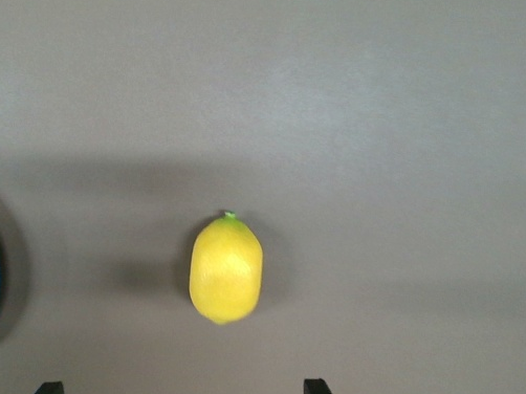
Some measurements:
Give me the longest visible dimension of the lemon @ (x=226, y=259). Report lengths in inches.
3.6in
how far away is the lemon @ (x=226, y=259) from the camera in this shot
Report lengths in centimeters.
30.7cm
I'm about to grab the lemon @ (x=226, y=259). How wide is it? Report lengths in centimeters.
5.5cm
